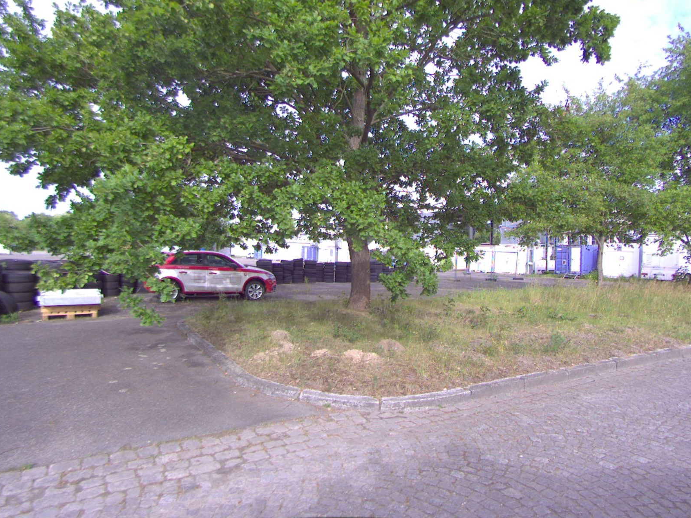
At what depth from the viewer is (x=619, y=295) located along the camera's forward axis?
11999 mm

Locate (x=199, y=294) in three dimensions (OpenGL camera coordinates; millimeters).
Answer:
(-4581, -1058, -13287)

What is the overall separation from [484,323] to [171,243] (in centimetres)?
570

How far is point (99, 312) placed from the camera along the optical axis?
965 centimetres

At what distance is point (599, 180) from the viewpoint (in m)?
15.0

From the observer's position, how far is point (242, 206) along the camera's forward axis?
489 cm

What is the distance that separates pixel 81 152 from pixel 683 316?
12.3m

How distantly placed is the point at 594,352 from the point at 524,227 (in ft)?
32.2

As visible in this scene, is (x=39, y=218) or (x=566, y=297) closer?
(x=39, y=218)

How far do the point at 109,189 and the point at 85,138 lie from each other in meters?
1.89

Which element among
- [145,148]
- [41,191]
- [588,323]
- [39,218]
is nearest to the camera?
[145,148]

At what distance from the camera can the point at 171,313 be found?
31.7ft

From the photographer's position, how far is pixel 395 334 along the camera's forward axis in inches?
263

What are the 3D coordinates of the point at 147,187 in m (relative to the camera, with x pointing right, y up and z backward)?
(-2.03, 0.70, -4.34)

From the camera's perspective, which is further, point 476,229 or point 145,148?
point 476,229

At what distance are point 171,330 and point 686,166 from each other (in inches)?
804

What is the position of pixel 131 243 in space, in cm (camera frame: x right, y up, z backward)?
(-199, 14, -395)

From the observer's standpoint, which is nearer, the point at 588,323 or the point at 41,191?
the point at 41,191

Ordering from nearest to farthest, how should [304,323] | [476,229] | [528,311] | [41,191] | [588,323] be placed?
[41,191]
[304,323]
[588,323]
[528,311]
[476,229]

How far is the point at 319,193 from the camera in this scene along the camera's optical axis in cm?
460

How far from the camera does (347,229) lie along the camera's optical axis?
4.66 metres

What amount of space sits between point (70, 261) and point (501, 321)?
285 inches

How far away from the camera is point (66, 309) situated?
9091 millimetres
